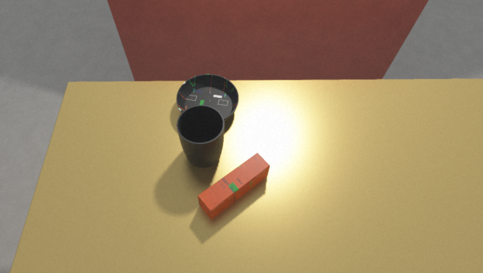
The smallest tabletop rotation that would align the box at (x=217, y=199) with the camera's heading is 46 degrees.
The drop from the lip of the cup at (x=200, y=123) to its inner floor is 7.8 cm.
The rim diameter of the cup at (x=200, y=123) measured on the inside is 6.4 cm.
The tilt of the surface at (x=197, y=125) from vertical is 4 degrees.
